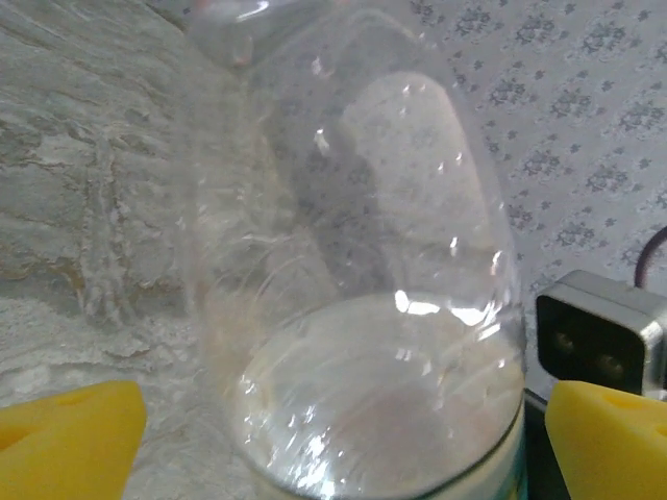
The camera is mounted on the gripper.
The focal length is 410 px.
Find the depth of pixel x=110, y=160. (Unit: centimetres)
41.1 centimetres
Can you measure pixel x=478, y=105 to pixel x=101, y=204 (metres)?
0.523 metres
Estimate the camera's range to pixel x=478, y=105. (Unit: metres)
0.614 metres
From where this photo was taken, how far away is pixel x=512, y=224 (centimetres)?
62.6 centimetres
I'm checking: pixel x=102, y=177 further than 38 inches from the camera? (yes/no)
No
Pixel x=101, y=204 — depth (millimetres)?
382 millimetres
